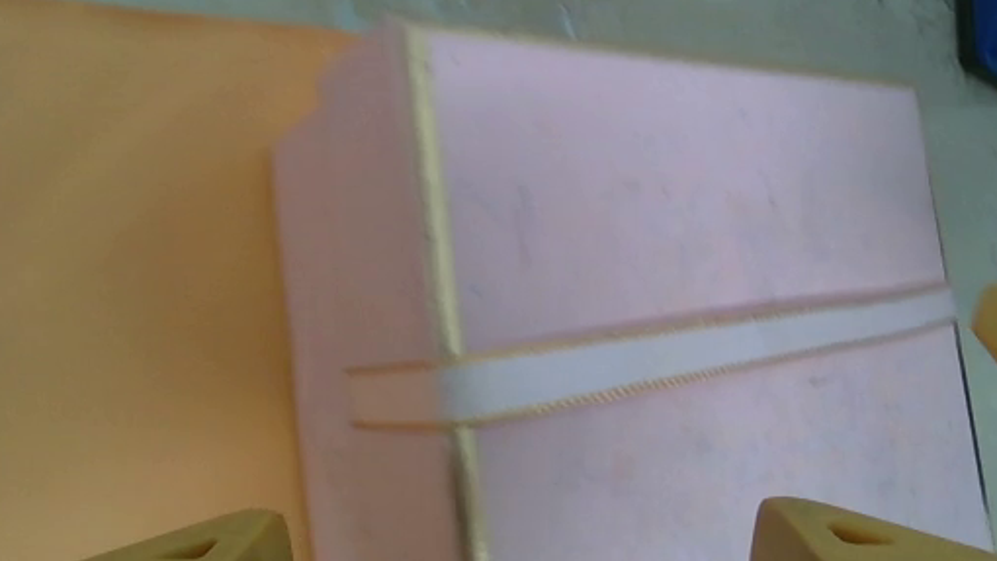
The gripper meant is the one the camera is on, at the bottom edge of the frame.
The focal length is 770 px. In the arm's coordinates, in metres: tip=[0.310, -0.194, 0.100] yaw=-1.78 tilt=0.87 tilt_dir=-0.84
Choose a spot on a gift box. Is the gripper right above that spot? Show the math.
Gift box: at (616, 298)
Going straight down, the gripper lands at: (426, 517)
Error right in the picture ≈ 0.030 m
Error up in the picture ≈ 0.035 m
Picture right, in the arm's axes = (cos(yaw), sin(yaw)) = (cos(-1.78), sin(-1.78)) = (-0.208, -0.978)
Picture up, in the arm's axes = (-sin(yaw), cos(yaw)) = (0.978, -0.208)
Move = error right * picture right + error up * picture up = 0.030 * (-0.208, -0.978) + 0.035 * (0.978, -0.208) = (0.028, -0.037) m
Target = tip + move = (0.310, -0.194) + (0.028, -0.037) = (0.338, -0.231) m
Distance to move = sqrt(0.028^2 + (-0.037)^2) = 0.046 m
Lined up (within 0.02 m)? 0.046 >= 0.02, so no
